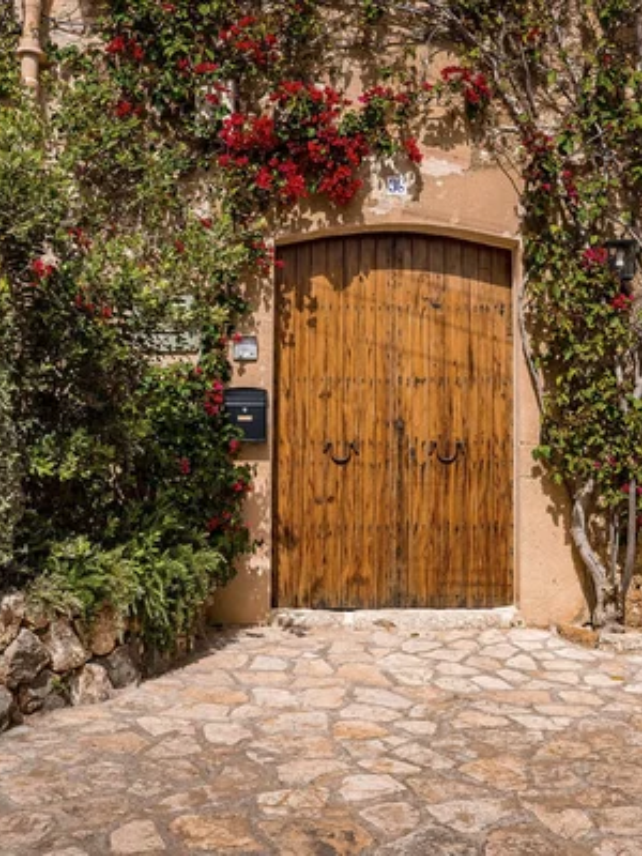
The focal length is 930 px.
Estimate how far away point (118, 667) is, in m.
4.617
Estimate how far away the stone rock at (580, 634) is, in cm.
585.4
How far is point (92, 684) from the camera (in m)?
4.371
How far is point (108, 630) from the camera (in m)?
4.512
